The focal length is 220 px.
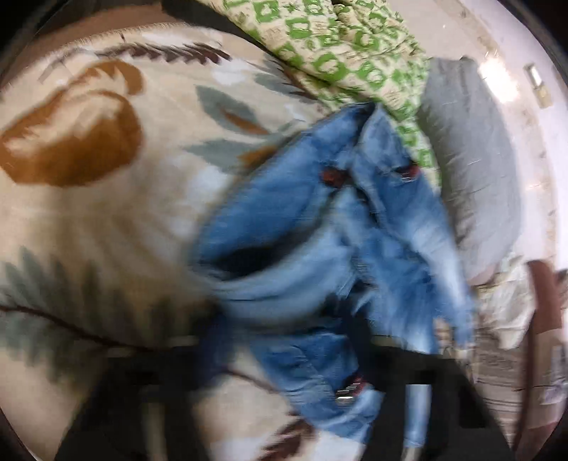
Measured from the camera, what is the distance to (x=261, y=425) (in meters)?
0.097

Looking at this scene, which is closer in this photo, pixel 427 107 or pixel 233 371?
pixel 233 371

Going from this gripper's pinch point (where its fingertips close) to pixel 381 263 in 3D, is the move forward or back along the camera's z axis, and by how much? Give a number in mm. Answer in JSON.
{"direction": "forward", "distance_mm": 51}

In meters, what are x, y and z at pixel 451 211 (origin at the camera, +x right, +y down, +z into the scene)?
(0.370, -0.071, 0.370)

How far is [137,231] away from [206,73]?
18.3cm

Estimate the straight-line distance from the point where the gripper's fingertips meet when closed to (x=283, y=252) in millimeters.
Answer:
30

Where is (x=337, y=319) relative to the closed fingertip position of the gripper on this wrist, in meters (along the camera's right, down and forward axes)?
(0.033, 0.011, -0.006)

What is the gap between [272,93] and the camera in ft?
0.675

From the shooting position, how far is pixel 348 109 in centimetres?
25.6

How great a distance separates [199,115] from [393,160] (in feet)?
0.833

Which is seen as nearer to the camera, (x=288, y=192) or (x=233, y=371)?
(x=233, y=371)

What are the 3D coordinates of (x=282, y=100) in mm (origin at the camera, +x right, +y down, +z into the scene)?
(-1, -164, 211)

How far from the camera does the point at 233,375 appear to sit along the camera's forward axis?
0.099 m

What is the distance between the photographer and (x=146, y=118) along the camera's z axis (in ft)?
0.346

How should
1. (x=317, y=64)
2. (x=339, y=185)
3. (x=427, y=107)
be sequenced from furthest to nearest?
(x=427, y=107) → (x=317, y=64) → (x=339, y=185)

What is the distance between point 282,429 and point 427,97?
55.4cm

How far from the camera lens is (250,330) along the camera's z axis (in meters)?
0.112

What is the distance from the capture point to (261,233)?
13.6 centimetres

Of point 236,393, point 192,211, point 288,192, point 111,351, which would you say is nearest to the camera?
point 111,351

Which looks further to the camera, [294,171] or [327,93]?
[327,93]

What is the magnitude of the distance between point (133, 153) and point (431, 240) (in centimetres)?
40.5

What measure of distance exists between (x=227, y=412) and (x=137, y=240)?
10.3 centimetres

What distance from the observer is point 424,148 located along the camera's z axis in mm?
341

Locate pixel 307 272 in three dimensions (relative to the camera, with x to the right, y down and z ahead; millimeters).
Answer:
(14, 17, 125)

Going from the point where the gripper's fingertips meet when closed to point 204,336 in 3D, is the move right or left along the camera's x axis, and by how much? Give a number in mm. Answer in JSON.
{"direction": "left", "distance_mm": 37}

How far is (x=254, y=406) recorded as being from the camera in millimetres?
99
